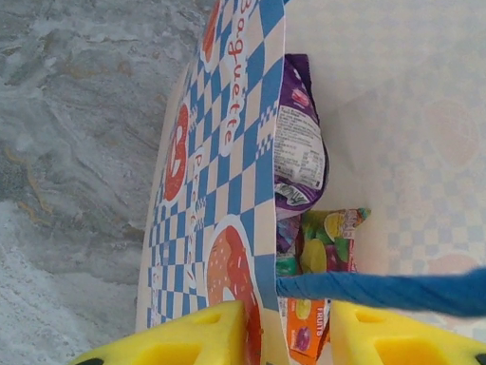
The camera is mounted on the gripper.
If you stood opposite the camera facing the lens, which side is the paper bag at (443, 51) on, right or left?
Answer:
Left
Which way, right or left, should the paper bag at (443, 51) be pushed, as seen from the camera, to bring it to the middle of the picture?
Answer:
Left
